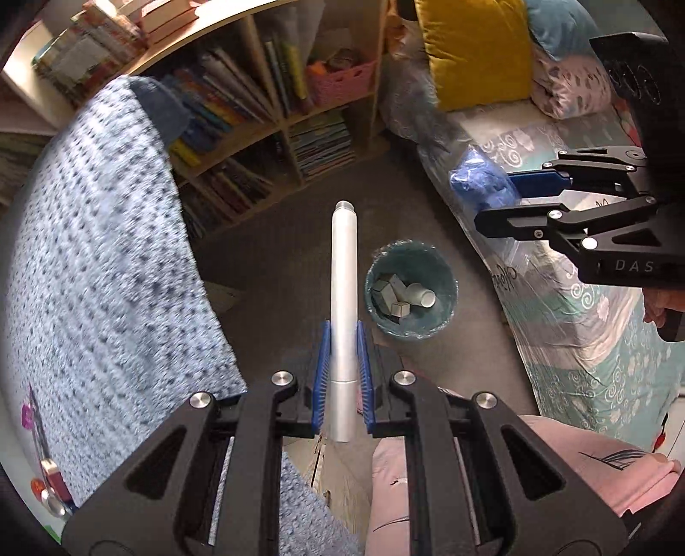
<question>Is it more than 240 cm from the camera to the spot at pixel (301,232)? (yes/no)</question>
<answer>No.</answer>
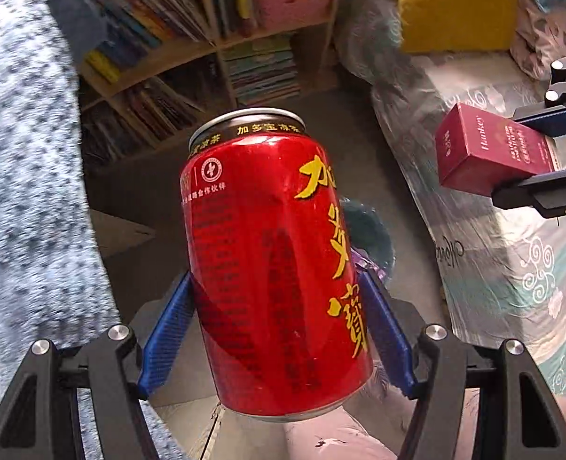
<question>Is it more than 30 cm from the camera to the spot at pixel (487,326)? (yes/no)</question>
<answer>Yes.</answer>
